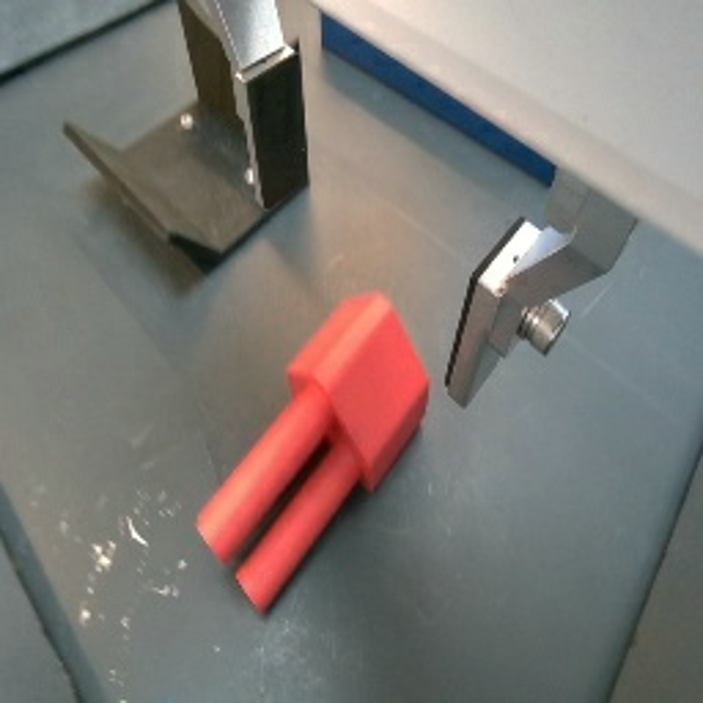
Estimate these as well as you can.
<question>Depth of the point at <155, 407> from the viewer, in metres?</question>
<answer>0.222 metres</answer>
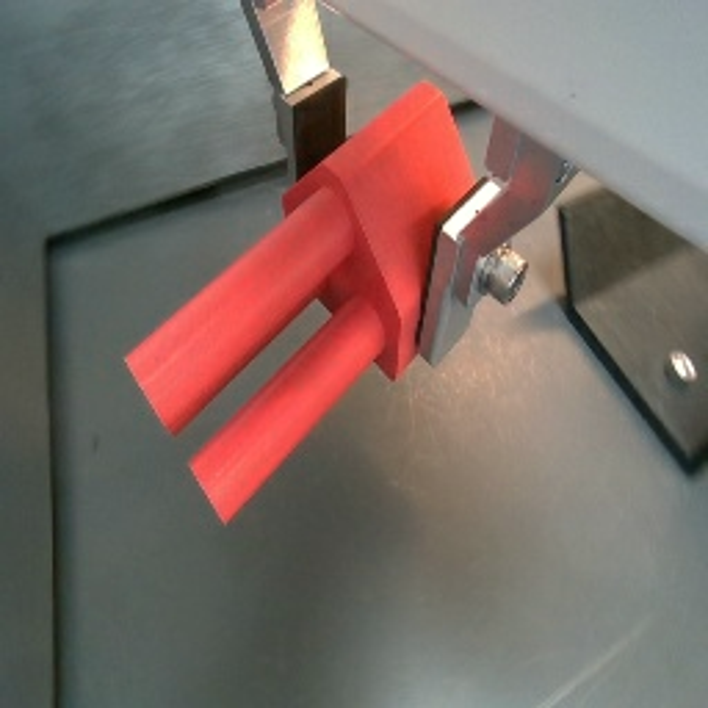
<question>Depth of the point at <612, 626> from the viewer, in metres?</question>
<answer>0.158 metres</answer>
